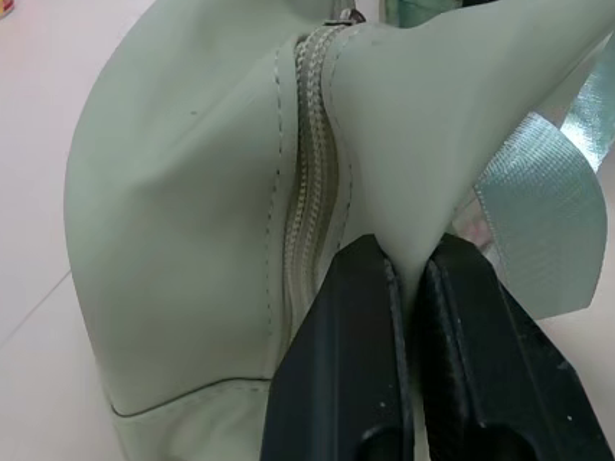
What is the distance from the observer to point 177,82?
12.4 centimetres

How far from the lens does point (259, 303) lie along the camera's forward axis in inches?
4.69

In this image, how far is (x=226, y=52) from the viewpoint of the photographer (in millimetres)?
130

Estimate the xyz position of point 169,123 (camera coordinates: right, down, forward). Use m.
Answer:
(-0.028, -0.022, 0.119)

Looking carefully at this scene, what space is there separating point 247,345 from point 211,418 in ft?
0.085

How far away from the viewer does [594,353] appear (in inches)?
8.36

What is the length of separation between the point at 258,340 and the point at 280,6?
0.275ft

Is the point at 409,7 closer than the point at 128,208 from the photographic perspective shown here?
No

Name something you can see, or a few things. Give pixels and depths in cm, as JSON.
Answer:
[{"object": "zipper", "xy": [313, 190], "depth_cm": 10.7}]

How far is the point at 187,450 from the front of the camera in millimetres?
150

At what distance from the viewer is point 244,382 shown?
0.418ft

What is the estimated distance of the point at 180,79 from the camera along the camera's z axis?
12.4 cm

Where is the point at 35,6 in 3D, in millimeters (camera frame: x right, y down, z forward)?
(-256, -212, 547)

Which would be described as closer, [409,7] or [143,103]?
[143,103]

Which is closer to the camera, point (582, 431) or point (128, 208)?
point (582, 431)

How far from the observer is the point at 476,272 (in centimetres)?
7.2

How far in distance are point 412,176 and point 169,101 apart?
0.062m

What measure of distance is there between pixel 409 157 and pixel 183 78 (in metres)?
0.062
